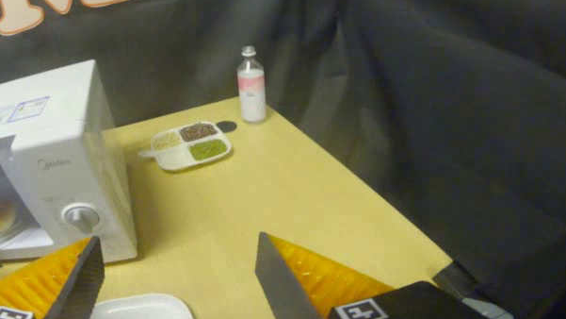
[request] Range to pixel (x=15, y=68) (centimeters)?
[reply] 45.7 centimeters
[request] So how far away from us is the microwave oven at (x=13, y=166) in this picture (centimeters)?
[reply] 23.2 centimeters
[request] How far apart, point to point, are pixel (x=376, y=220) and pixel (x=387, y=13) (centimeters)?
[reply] 62.3 centimeters
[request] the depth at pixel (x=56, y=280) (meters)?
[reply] 0.084 meters
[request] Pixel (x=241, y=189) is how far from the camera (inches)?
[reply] 20.8 inches
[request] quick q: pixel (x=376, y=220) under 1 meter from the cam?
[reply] yes
